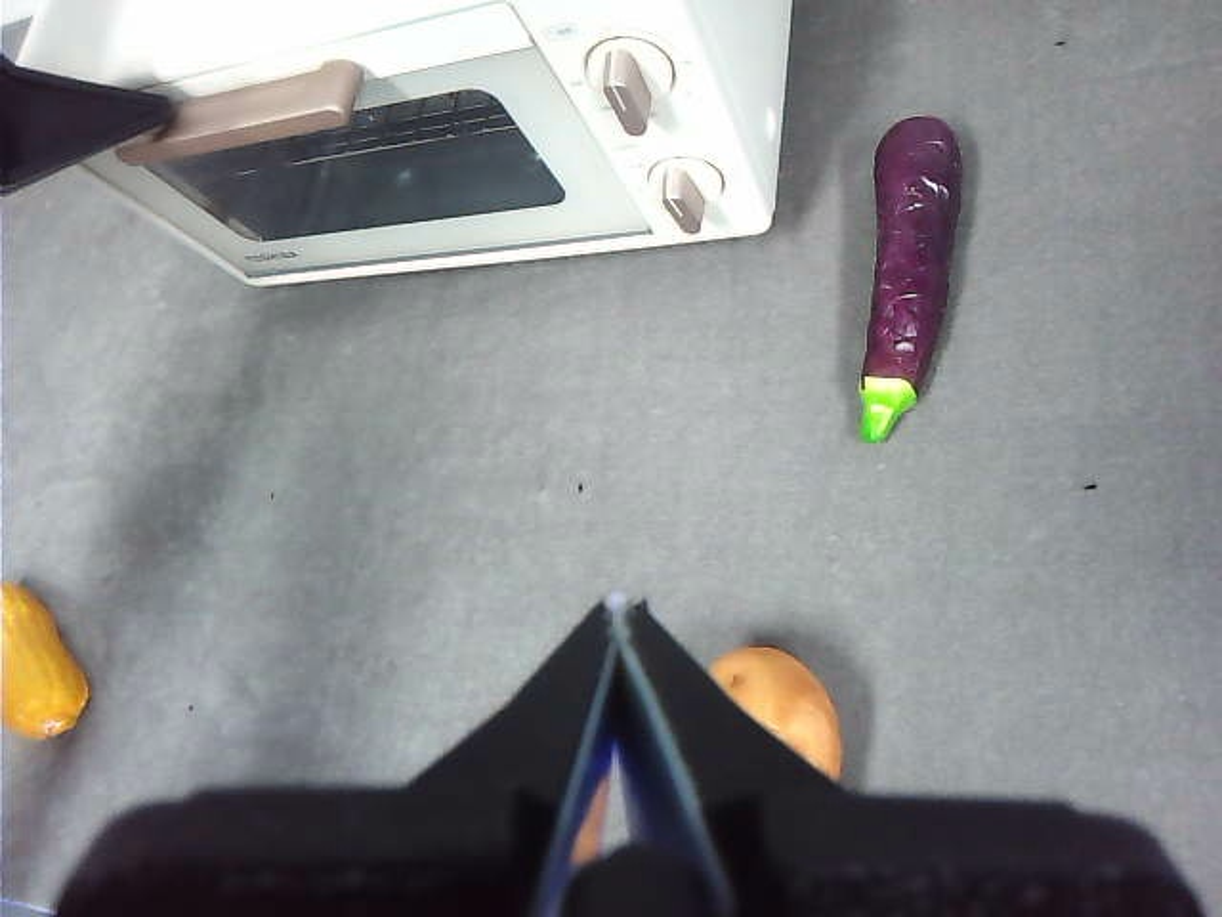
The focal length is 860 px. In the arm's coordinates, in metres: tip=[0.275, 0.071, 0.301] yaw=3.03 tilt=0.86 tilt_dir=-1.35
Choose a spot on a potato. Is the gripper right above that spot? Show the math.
Potato: at (783, 705)
Where the gripper would land: (847, 773)
Error right in the image ≈ -0.018 m
Error up in the image ≈ 0.022 m
Image right, in the arm's axes = (cos(yaw), sin(yaw)) = (cos(3.03), sin(3.03)) = (-0.994, 0.111)
Image up, in the arm's axes = (-sin(yaw), cos(yaw)) = (-0.111, -0.994)
Move = error right · image right + error up · image up = -0.018 · (-0.994, 0.111) + 0.022 · (-0.111, -0.994) = (0.015, -0.024) m
Target = tip + move = (0.275, 0.071) + (0.015, -0.024) = (0.290, 0.047) m
Length of the move = √(0.015² + (-0.024)²) = 0.028 m
Lined up (within 0.02 m)? 0.028 ≥ 0.02, so no
